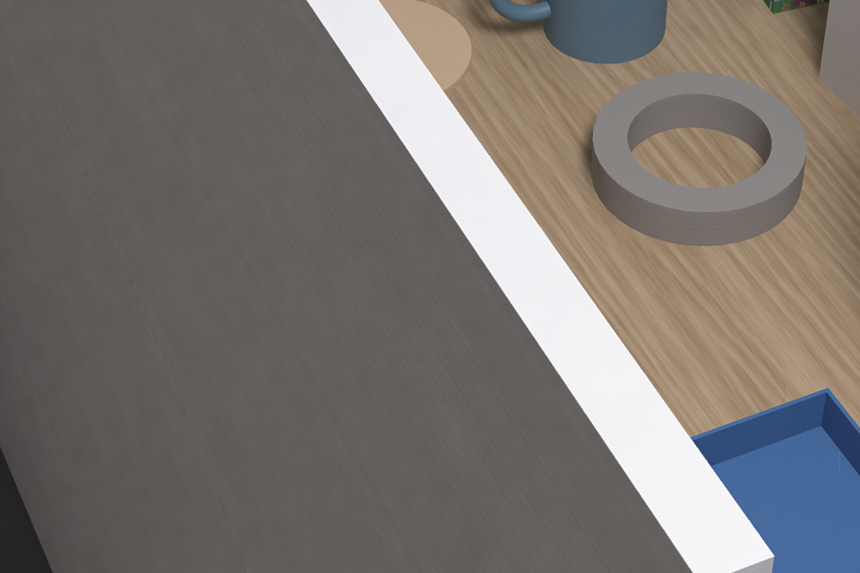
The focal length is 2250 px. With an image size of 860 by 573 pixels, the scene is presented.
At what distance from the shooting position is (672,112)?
1.22 metres

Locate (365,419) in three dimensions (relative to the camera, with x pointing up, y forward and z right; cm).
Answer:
(-4.7, 78.6, -2.3)

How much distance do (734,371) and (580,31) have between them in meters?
0.25

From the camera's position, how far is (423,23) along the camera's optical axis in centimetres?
129.3

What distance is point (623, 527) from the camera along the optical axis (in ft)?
1.87

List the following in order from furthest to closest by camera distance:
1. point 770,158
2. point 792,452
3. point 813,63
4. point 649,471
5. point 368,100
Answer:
point 813,63 → point 770,158 → point 792,452 → point 368,100 → point 649,471

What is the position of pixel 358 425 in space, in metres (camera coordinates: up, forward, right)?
(-0.049, 0.798, -0.025)

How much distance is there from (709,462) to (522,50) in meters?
0.33

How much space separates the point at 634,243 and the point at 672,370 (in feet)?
0.30

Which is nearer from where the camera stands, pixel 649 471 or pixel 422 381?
pixel 649 471

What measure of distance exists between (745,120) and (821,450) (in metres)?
0.23

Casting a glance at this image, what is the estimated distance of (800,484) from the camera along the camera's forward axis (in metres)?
1.04

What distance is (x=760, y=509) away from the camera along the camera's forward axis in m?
1.03

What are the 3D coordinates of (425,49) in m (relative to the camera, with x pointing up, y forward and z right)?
(0.134, 1.276, -0.003)

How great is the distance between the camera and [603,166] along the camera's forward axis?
3.848 feet

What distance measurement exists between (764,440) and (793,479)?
24 mm

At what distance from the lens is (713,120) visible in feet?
4.02

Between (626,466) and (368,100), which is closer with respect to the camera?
(626,466)

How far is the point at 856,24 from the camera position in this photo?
1206 mm

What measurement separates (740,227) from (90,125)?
0.34 metres

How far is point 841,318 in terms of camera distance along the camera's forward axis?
1126mm

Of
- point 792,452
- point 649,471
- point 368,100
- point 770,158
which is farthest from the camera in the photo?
point 770,158
